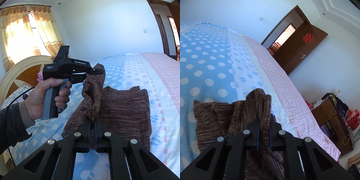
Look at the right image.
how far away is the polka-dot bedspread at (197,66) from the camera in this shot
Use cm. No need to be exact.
21 cm
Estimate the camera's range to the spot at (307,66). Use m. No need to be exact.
2.02 m
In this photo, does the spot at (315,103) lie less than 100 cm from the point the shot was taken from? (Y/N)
N
